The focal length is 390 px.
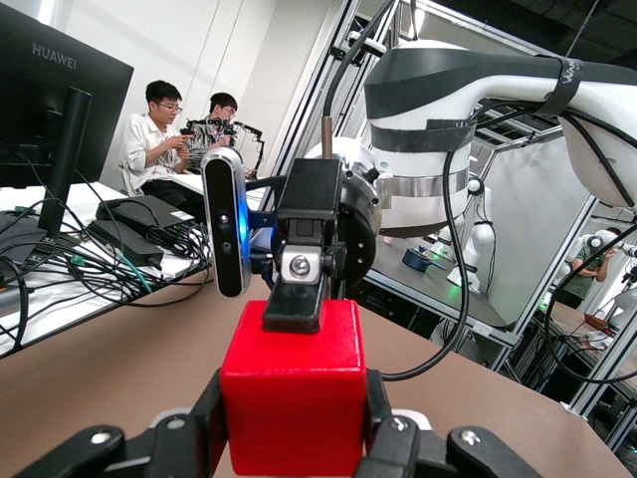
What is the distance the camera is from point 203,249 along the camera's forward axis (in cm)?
113.9

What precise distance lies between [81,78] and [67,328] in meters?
0.546

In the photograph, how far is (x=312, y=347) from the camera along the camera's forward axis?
0.135 metres

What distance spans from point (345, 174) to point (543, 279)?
1.841 meters

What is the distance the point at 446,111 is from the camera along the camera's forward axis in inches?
13.30

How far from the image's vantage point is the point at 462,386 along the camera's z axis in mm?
1035

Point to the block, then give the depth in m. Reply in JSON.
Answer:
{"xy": [295, 399], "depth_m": 0.123}

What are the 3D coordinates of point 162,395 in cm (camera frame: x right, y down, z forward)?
(-23.3, 22.4, 56.3)

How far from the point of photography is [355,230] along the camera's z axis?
28.2 cm

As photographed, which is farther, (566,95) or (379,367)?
(379,367)

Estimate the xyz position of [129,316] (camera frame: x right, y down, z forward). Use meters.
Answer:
(-0.355, 0.135, 0.710)

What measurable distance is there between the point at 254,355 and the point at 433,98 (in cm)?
28.7

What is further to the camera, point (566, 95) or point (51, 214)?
point (51, 214)

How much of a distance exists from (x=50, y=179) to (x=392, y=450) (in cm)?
89.1

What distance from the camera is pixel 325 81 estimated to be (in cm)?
118.0

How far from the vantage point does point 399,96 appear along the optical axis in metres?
0.342

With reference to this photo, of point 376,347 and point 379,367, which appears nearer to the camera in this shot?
point 379,367

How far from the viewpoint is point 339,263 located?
19.6 cm
